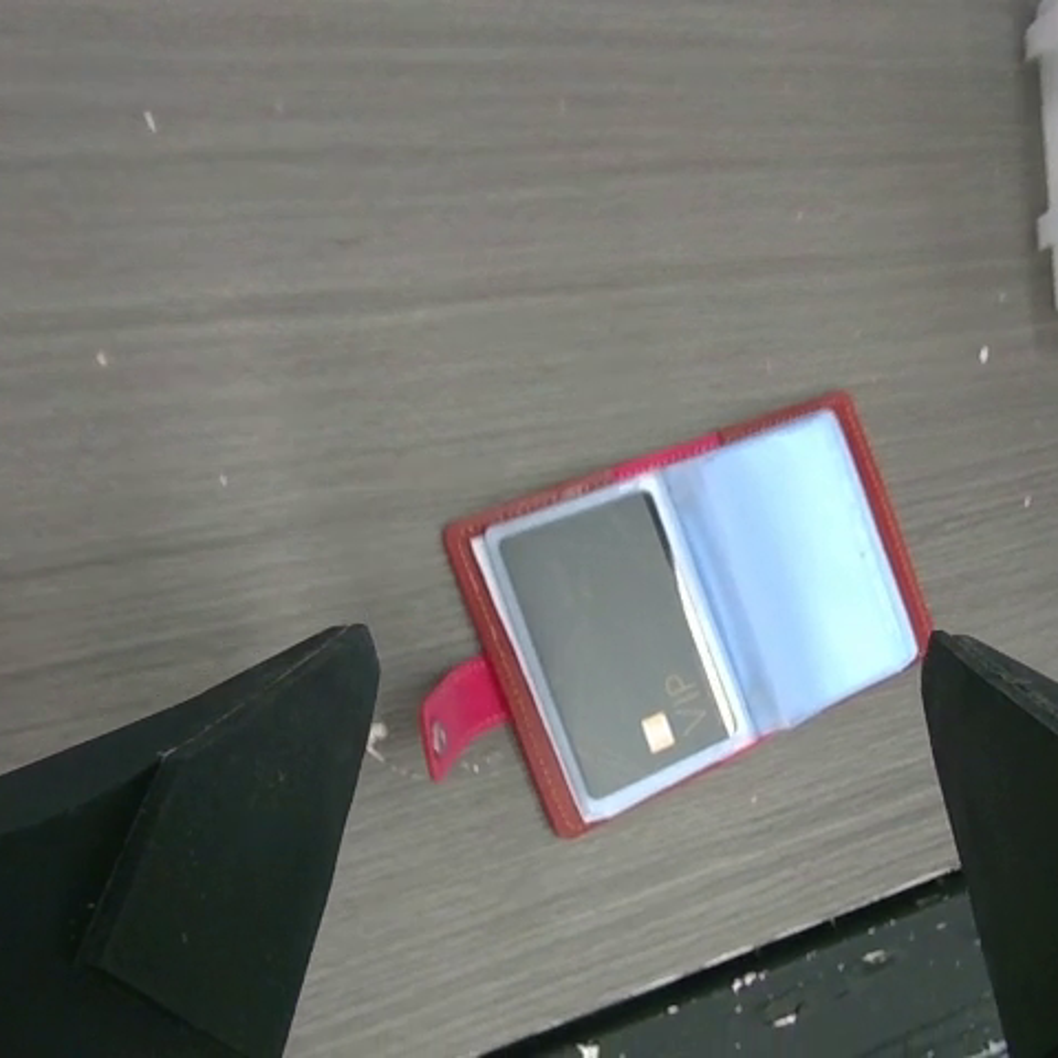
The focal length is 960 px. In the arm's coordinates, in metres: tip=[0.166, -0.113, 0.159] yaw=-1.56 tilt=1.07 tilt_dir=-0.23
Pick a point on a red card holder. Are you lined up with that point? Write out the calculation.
Red card holder: at (486, 695)
Spot straight below the gripper: (453, 663)
Offset right in the picture ≈ 0.010 m
Offset up in the picture ≈ -0.009 m
Picture right, in the arm's axes = (cos(yaw), sin(yaw)) = (cos(-1.56), sin(-1.56)) = (0.011, -1.000)
Picture up, in the arm's axes = (-sin(yaw), cos(yaw)) = (1.000, 0.011)
Move = offset right × picture right + offset up × picture up = 0.010 × (0.011, -1.000) + (-0.009) × (1.000, 0.011) = (-0.009, -0.010) m
Goal = tip + move = (0.166, -0.113) + (-0.009, -0.010) = (0.157, -0.123) m
Length of the move = √((-0.009)² + (-0.010)²) = 0.013 m
Lined up (within 0.02 m)? 0.013 < 0.02, so yes
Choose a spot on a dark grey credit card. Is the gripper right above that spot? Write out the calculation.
Dark grey credit card: at (589, 563)
Spot straight below the gripper: (453, 663)
Offset right in the picture ≈ 0.041 m
Offset up in the picture ≈ 0.032 m
Picture right, in the arm's axes = (cos(yaw), sin(yaw)) = (cos(-1.56), sin(-1.56)) = (0.011, -1.000)
Picture up, in the arm's axes = (-sin(yaw), cos(yaw)) = (1.000, 0.011)
Move = offset right × picture right + offset up × picture up = 0.041 × (0.011, -1.000) + 0.032 × (1.000, 0.011) = (0.032, -0.041) m
Goal = tip + move = (0.166, -0.113) + (0.032, -0.041) = (0.198, -0.154) m
Length of the move = √(0.032² + (-0.041)²) = 0.052 m
Lined up (within 0.02 m)? 0.052 ≥ 0.02, so no
